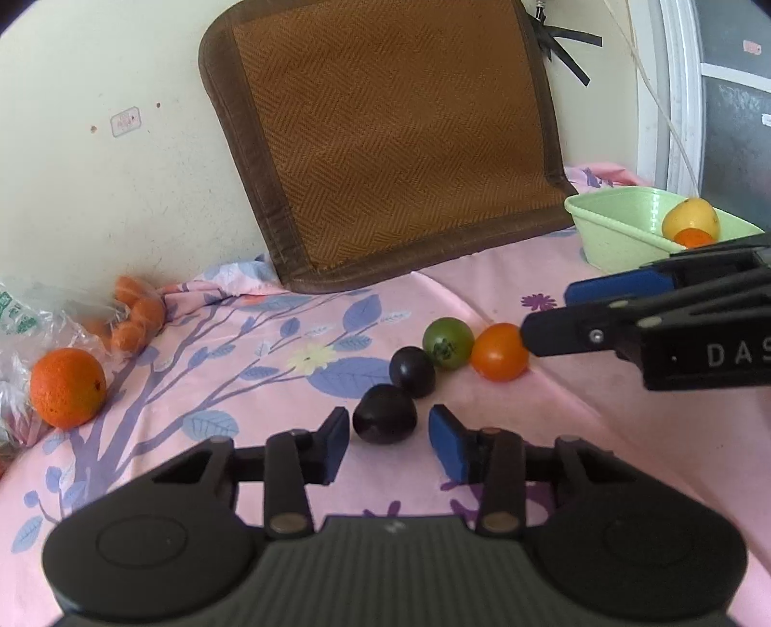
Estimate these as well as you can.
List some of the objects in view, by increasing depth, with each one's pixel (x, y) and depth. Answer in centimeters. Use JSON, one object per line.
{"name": "orange cherry tomato", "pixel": [498, 354], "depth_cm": 17.1}
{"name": "orange fruit", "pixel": [690, 238], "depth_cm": 17.5}
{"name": "green cherry tomato", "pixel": [449, 342], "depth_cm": 18.3}
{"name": "light green plastic basket", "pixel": [619, 229], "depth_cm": 21.3}
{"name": "orange fruit", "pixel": [128, 336], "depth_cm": 26.5}
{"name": "orange fruit", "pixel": [128, 290], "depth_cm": 28.7}
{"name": "orange fruit", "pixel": [149, 312], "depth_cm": 29.8}

